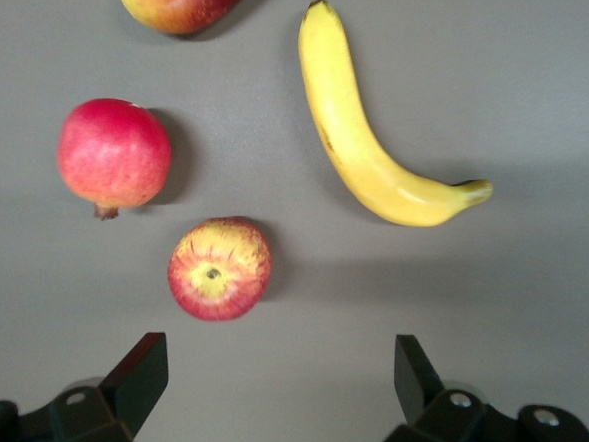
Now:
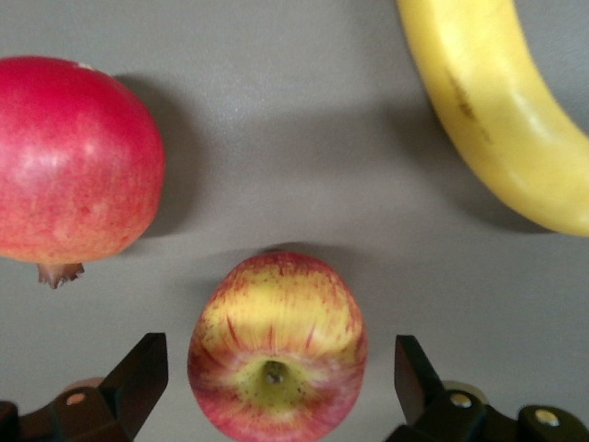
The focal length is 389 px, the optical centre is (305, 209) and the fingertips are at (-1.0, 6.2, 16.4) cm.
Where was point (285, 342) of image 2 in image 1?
[218, 255]
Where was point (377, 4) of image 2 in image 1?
[299, 83]
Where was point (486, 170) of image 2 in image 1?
[343, 180]
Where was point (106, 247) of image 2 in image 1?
[134, 199]
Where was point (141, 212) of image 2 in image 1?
[154, 183]
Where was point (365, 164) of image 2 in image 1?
[286, 174]
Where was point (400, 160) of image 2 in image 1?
[307, 173]
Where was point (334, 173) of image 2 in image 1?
[268, 177]
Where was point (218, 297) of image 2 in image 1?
[189, 232]
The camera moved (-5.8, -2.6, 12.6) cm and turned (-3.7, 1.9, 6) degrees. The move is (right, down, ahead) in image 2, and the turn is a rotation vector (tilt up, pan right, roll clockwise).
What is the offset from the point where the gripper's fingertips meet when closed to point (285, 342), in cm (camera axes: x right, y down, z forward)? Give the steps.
Same point in image 1: (218, 255)
Lens distortion: small
With the camera's turn undone = (218, 255) rotated by (3.7, -1.9, -6) degrees = (209, 239)
Shift in y = 239 - 342 = -103 px
Pixels from centre = 239 - 209 = 30 px
Depth = (focal length * move down - pixels from centre * move ahead) / shift = (389 * (-2.6) - 30 * 12.6) / (-103) = (-1011.4 - 378) / (-103) = -1389.4 / (-103) = 13.5 cm
Right of the camera = (x - centre x) * depth / focal length = (285 - 305) * 13.5 / 389 = -0.7 cm
Down from the camera = (y - centre y) * depth / focal length = (342 - 209) * 13.5 / 389 = 4.6 cm
From the fingertips = (right, down, depth) - fingertips = (-0.7, 4.6, 13.5) - (-1.0, 6.2, 16.4) = (0.3, -1.6, -2.9) cm
Between the fingers? no
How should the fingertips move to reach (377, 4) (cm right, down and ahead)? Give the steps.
Same point in image 1: (299, 83)
Lens distortion: small
With the camera's turn undone = (299, 83) rotated by (3.7, -1.9, -6) degrees = (271, 56)
Shift in x = 271 - 377 = -106 px
Pixels from centre = 271 - 305 = -34 px
Depth = (focal length * move right - pixels from centre * move ahead) / shift = (389 * (-5.8) - (-34) * 12.6) / (-106) = (-2256.2 - (-428.4)) / (-106) = -1827.8 / (-106) = 17.2 cm
Right of the camera = (x - centre x) * depth / focal length = (377 - 305) * 17.2 / 389 = 3.2 cm
Down from the camera = (y - centre y) * depth / focal length = (4 - 209) * 17.2 / 389 = -9.1 cm
From the fingertips = (right, down, depth) - fingertips = (3.2, -9.1, 17.2) - (-1.0, 6.2, 16.4) = (4.2, -15.3, 0.8) cm
Between the fingers? no
